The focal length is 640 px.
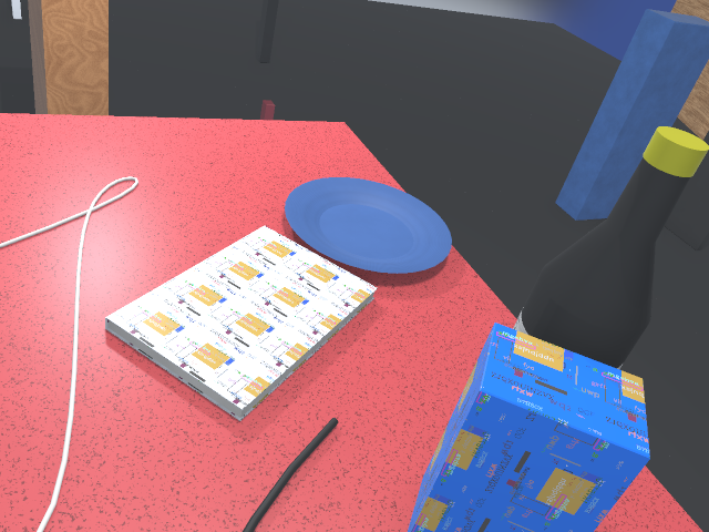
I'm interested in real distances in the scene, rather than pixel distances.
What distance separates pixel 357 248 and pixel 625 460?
0.437m

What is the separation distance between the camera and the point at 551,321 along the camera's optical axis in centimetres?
41.7

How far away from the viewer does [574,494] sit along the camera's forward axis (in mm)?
375

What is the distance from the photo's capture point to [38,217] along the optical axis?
2.176 feet

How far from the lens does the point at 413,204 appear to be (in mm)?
836

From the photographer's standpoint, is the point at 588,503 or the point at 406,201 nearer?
the point at 588,503

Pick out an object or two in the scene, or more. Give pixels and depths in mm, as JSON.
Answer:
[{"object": "book", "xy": [243, 318], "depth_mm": 588}, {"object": "box", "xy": [534, 442], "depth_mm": 365}, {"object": "plate", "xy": [368, 225], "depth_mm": 790}]

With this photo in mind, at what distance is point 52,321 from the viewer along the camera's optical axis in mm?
552

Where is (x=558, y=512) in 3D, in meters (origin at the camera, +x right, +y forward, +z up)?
(0.123, 0.386, -0.149)

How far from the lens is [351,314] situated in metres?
0.641

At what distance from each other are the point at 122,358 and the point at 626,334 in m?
0.391

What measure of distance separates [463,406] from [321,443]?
150mm

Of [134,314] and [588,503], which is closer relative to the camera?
[588,503]

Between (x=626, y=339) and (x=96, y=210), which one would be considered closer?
(x=626, y=339)

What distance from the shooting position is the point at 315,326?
60.2 centimetres

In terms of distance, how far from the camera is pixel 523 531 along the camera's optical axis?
404 millimetres

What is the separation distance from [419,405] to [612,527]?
18.0 centimetres

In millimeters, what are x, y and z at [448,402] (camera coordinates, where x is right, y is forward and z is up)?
(85, 580, -124)
